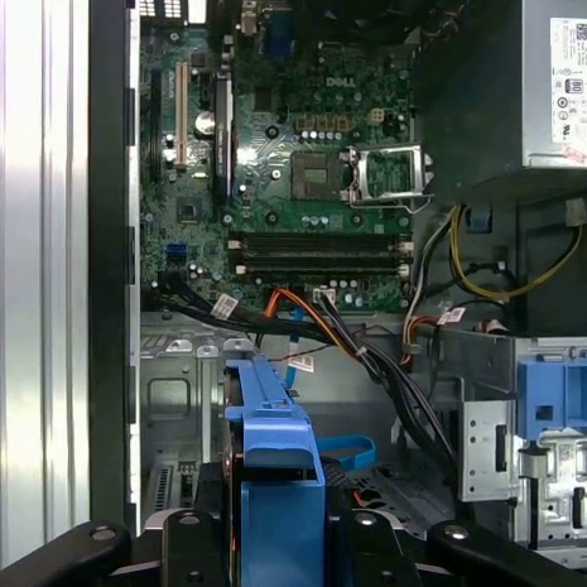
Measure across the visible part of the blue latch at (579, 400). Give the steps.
Actual size ≈ 4.5 cm
Edges: (577, 358), (581, 432)
Size in pixels = √((581 - 577)² + (432 - 358)²) = 74 px
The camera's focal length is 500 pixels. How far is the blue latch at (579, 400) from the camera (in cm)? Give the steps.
Depth = focal length · actual size / size in pixels = 500 · 4.5 / 74 = 30.4 cm
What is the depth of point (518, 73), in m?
0.310
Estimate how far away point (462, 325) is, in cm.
44.1
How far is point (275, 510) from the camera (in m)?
0.116
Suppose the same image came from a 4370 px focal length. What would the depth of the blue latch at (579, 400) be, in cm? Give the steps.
Depth = focal length · actual size / size in pixels = 4370 · 4.5 / 74 = 265.7 cm
